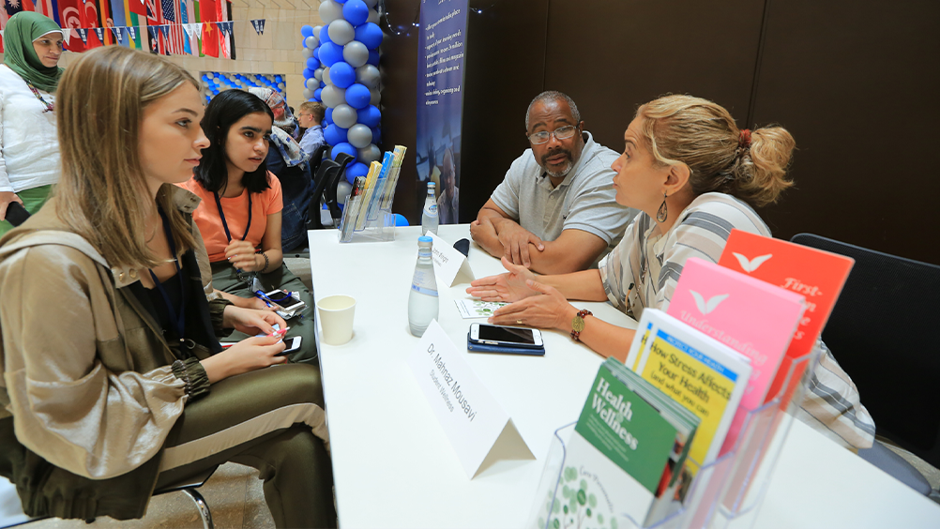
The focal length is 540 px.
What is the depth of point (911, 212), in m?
1.050
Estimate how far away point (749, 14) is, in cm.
123.1
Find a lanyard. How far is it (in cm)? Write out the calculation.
Pixel: (182, 285)
Edge pixels: (161, 208), (180, 341)
Span in pixels = √((180 - 161)² + (341 - 208)²) = 134 px
True span ≈ 22.1 cm
Depth = focal length · true span / span in pixels = 540 · 22.1 / 134 = 89.1 cm
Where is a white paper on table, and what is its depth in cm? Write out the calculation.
Pixel: (464, 405)
Edge pixels: (421, 338), (498, 460)
Span in pixels = √((498 - 421)² + (460 - 338)²) = 144 px
True span ≈ 17.3 cm
Depth = focal length · true span / span in pixels = 540 · 17.3 / 144 = 64.9 cm
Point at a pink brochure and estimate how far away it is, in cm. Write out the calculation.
Pixel: (740, 324)
Edge pixels: (694, 257), (770, 384)
Span in pixels = √((770 - 694)² + (384 - 257)²) = 148 px
True span ≈ 12.3 cm
Depth = focal length · true span / span in pixels = 540 · 12.3 / 148 = 44.9 cm
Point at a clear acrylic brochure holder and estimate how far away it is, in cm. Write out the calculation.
Pixel: (370, 220)
Edge pixels: (340, 236), (394, 200)
Span in pixels = √((394 - 340)² + (236 - 200)²) = 65 px
True span ≈ 17.8 cm
Depth = focal length · true span / span in pixels = 540 · 17.8 / 65 = 147.9 cm
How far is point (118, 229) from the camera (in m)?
0.761
